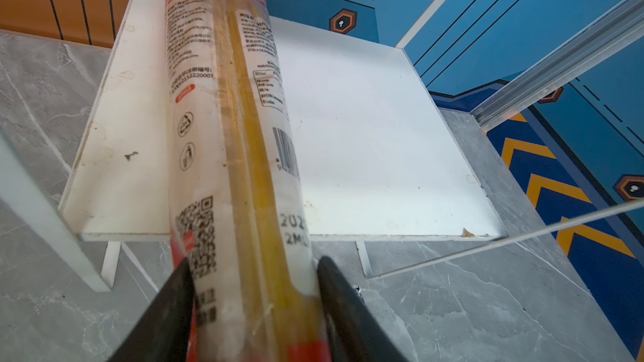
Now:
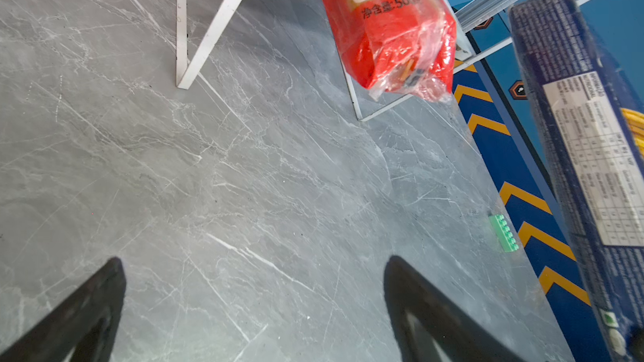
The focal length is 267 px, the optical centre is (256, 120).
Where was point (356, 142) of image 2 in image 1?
hidden
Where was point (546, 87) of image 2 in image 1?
out of view
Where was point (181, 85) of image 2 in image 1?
[99, 291]
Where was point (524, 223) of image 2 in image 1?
out of view
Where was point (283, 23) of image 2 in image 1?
hidden
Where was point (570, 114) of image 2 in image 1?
out of view
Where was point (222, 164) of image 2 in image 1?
out of view
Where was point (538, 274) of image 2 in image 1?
out of view
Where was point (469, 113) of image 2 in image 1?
[557, 216]
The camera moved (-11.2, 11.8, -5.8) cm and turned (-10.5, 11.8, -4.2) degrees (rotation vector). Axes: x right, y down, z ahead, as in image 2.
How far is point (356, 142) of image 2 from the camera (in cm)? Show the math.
In image 1: hidden, so can't triangulate
Depth by eye: about 39.5 cm
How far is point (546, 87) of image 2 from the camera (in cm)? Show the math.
In image 1: out of view, so can't triangulate
Depth by eye: about 18.5 cm
